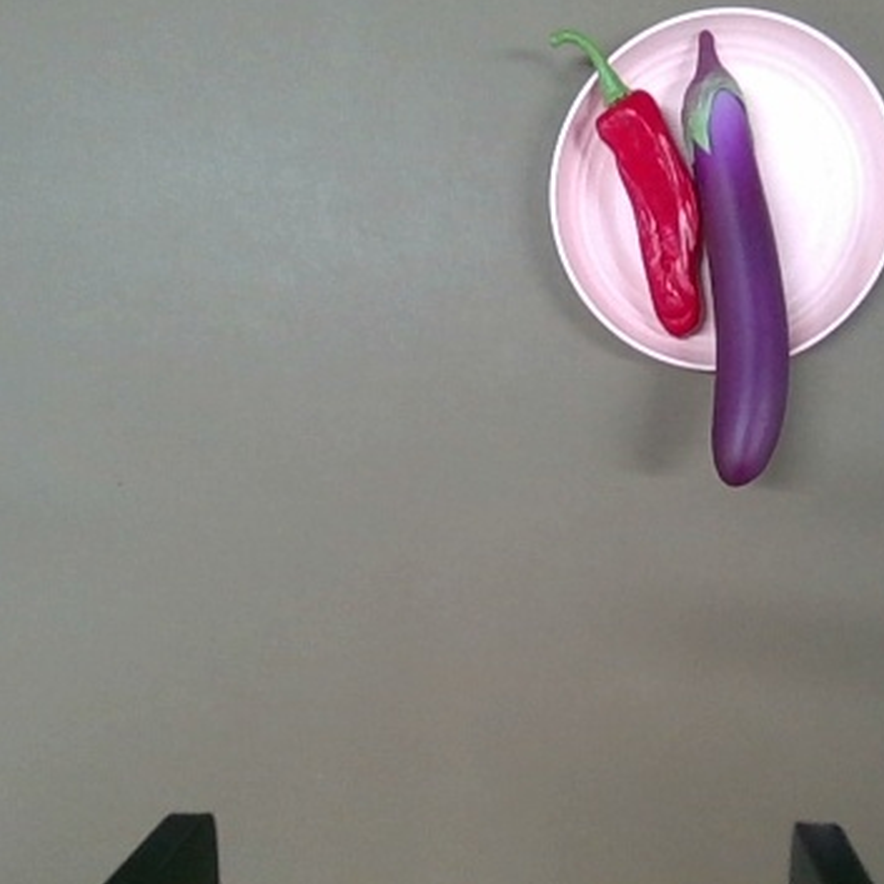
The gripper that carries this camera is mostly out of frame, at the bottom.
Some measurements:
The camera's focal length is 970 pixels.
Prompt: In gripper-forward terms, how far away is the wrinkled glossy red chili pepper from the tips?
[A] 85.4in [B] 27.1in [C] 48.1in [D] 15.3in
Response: D

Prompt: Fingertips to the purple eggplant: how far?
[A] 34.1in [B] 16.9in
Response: B

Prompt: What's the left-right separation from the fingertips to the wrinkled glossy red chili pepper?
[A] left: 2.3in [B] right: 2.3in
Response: B

